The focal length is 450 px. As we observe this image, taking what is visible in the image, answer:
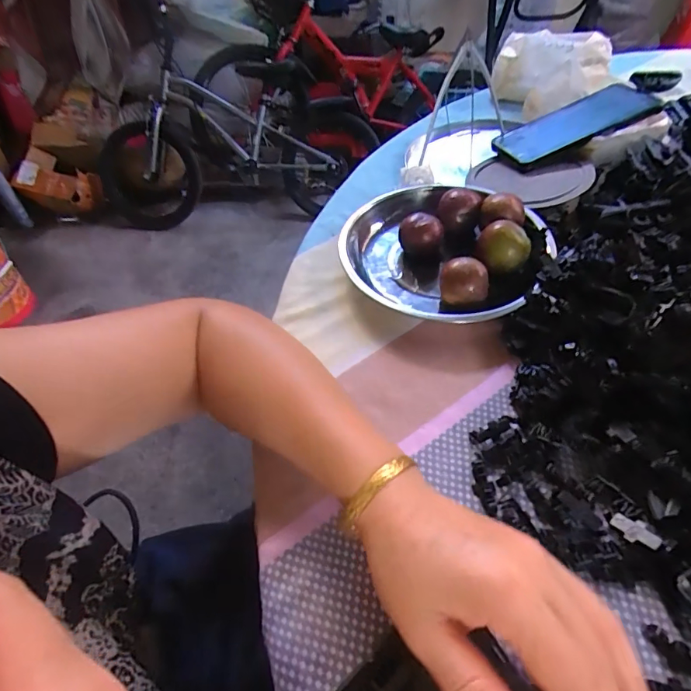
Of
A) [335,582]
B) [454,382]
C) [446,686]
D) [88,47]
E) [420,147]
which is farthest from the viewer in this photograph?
[88,47]

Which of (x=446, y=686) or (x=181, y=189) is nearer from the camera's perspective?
(x=446, y=686)

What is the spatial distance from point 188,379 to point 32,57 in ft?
4.746

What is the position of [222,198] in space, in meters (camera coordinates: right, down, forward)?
(-0.507, -0.607, 1.871)

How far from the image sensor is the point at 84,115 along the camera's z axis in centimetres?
148.1

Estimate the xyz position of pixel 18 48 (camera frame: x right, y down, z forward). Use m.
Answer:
(-0.890, -0.808, 1.234)

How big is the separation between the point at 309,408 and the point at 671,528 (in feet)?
0.726

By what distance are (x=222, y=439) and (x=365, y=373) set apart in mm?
913

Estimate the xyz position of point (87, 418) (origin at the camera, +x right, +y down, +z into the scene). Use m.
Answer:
(-0.144, 0.041, 0.253)

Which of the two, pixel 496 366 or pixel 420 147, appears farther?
pixel 420 147

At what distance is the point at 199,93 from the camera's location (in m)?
1.413

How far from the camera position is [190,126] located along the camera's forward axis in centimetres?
144.8

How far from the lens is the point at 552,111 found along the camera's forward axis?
57.1cm

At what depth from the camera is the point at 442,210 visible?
17.89 inches

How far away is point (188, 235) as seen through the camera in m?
1.623

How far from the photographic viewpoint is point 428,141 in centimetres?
60.5

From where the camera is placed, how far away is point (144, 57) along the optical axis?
4.399 feet

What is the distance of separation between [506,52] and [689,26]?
2106 millimetres

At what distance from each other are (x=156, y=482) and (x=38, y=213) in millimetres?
1067

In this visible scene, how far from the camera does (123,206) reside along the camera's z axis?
61.32 inches

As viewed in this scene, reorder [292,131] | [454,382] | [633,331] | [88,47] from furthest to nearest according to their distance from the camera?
[292,131], [88,47], [454,382], [633,331]

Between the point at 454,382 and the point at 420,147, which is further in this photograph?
the point at 420,147

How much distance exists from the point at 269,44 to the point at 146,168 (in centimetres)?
61.7
